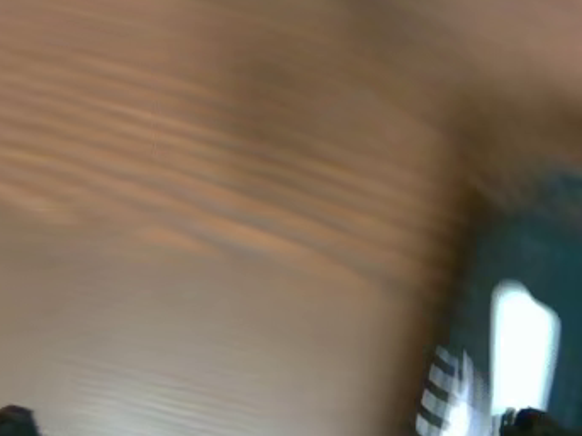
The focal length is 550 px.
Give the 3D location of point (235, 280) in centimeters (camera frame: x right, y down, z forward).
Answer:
(-3.2, 3.6, 30.9)

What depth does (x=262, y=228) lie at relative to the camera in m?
0.31

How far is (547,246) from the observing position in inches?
12.84

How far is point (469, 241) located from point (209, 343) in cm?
16.1

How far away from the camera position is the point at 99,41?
314 millimetres

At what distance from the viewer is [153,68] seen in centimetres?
31.6

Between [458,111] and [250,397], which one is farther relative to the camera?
[458,111]

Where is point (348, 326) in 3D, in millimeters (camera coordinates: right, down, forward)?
(32, 62, 313)

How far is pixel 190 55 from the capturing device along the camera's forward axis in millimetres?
319

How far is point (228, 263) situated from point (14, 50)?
172mm

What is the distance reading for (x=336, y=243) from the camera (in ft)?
1.04

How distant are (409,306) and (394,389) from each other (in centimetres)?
4.8

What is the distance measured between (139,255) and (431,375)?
0.18 m

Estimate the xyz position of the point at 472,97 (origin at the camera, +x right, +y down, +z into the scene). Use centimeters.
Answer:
(10.6, -7.1, 33.4)

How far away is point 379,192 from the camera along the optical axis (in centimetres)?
32.2

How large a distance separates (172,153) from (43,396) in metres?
0.15

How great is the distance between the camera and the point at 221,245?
1.017 ft

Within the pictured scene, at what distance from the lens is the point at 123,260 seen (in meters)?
0.30

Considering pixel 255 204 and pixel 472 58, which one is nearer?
pixel 255 204

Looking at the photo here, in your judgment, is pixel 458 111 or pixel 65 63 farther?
pixel 458 111

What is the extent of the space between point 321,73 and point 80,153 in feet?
0.48
